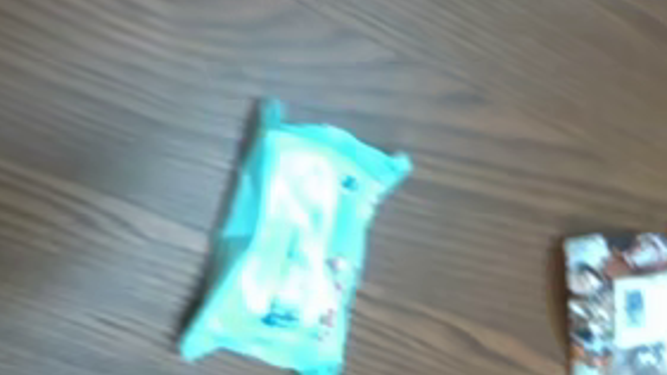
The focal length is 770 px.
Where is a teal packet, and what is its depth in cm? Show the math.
Pixel: (316, 176)
Edges: (260, 359), (338, 128)
Size in the image = √((338 − 260)² + (359 − 128)²) = 244 px
Actual size ≈ 11.8 cm
Distance = focal length × actual size ÷ size in the image = 770 × 11.8 ÷ 244 = 37.2 cm
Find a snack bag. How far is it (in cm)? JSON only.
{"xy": [658, 288], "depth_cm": 44.6}
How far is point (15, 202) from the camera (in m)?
0.34
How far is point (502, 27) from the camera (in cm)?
43.2
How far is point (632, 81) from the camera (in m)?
0.47
